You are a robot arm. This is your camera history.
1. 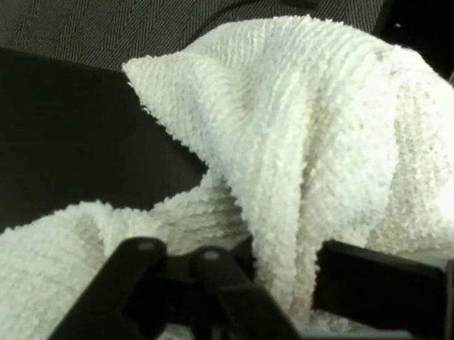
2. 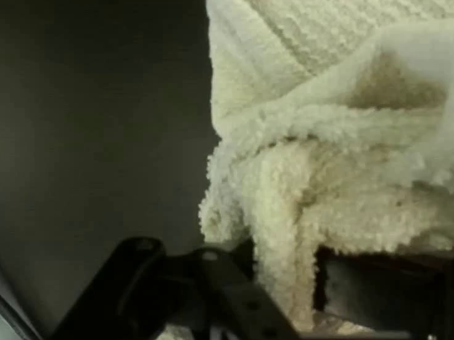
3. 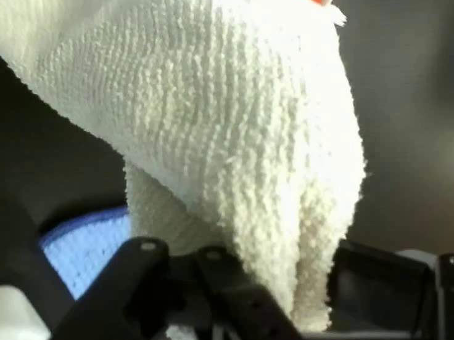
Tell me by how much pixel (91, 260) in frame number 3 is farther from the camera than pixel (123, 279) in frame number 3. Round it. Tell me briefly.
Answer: 27cm.
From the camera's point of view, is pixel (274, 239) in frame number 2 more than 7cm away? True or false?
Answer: True.
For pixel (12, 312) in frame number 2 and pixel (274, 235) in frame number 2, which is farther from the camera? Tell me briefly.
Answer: Farther: pixel (12, 312) in frame number 2
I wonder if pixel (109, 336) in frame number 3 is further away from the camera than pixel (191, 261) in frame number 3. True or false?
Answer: False.
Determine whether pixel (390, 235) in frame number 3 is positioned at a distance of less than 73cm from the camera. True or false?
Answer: True.
